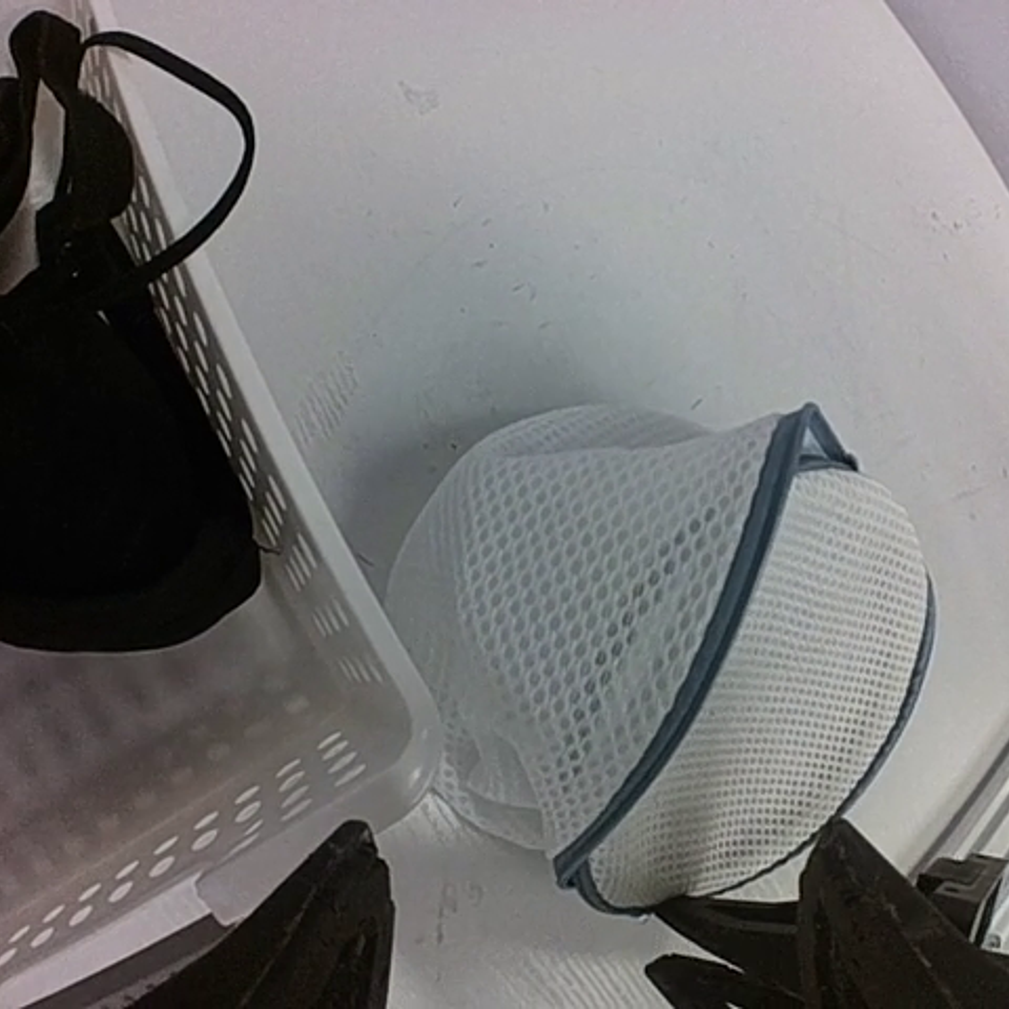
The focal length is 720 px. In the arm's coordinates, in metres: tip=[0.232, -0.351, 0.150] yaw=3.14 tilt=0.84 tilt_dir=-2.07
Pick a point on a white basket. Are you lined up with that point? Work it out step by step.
White basket: pixel (125, 787)
Going straight down, the gripper lands at: (392, 762)
Error right in the picture ≈ -0.087 m
Error up in the picture ≈ -0.013 m
Picture right, in the arm's axes = (cos(yaw), sin(yaw)) = (cos(3.14), sin(3.14)) = (-1.000, 0.002)
Picture up, in the arm's axes = (-sin(yaw), cos(yaw)) = (-0.002, -1.000)
Move = error right × picture right + error up × picture up = -0.087 × (-1.000, 0.002) + (-0.013) × (-0.002, -1.000) = (0.087, 0.013) m
New position = tip + move = (0.232, -0.351) + (0.087, 0.013) = (0.319, -0.338) m
Length of the move = √(0.087² + 0.013²) = 0.088 m
Lined up (within 0.02 m)? 0.088 ≥ 0.02, so no
